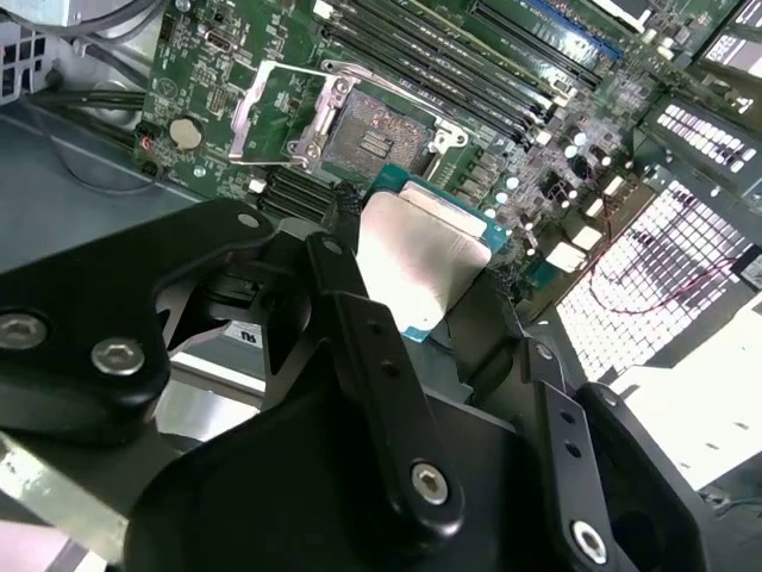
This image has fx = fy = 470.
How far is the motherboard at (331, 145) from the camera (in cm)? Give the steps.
Physical size: about 31.7 cm
Endpoints: (138, 145), (631, 145)
Size in the image = 631 - 138 = 493 px
Distance = focal length * physical size / size in the image = 470 * 31.7 / 493 = 30.2 cm
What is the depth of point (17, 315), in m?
0.063
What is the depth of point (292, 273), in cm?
10.6
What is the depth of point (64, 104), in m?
0.306
